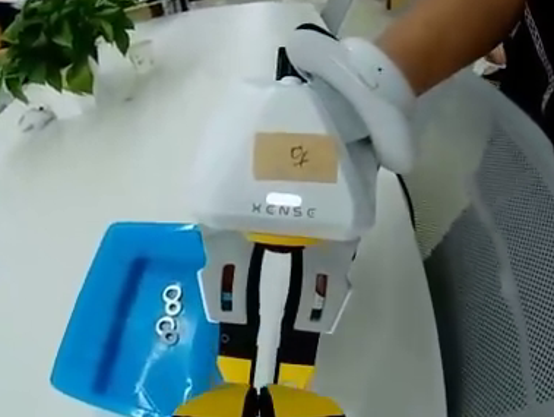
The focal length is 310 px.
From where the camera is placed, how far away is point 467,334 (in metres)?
0.24

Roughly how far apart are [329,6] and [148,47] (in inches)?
30.19

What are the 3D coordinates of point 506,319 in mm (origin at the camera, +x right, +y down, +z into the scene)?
(203, 88, 202)

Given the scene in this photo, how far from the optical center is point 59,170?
0.43 metres

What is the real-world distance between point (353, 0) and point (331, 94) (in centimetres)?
100.4

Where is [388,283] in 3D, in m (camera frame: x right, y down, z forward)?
(0.108, 0.069, 0.277)

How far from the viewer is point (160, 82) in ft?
2.10

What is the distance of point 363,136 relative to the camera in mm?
99

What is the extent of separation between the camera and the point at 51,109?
564 millimetres

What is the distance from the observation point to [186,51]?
0.80 m

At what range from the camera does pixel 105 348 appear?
0.23m

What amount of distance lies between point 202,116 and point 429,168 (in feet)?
1.20

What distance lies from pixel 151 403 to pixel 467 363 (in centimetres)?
28.6

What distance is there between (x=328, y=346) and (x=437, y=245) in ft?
0.74

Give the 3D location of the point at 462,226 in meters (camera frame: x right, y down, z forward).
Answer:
(0.224, 0.014, 0.325)

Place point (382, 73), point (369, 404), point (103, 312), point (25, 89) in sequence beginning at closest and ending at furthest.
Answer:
point (382, 73) → point (369, 404) → point (103, 312) → point (25, 89)

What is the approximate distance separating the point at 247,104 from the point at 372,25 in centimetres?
452.9

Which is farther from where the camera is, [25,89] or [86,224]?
[25,89]

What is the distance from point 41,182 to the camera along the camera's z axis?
0.42 metres

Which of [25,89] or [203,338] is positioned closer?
[203,338]

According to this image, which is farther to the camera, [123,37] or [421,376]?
[123,37]

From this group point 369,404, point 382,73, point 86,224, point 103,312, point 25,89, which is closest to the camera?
point 382,73

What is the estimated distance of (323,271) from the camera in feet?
0.53
